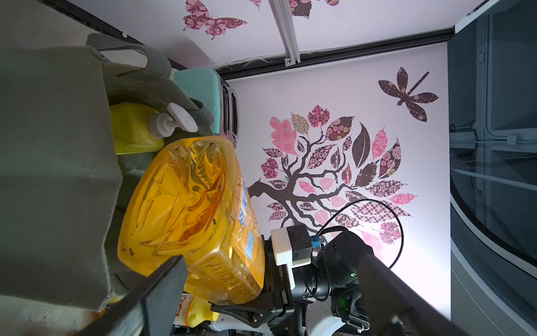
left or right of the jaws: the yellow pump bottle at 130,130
left

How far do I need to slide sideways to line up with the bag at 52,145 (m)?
0.183 m left

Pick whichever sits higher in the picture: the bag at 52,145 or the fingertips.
the bag at 52,145

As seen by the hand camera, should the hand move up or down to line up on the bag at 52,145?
up

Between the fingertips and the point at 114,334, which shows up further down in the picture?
the point at 114,334

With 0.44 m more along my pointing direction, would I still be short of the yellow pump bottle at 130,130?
no

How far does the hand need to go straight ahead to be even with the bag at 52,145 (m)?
~0.084 m

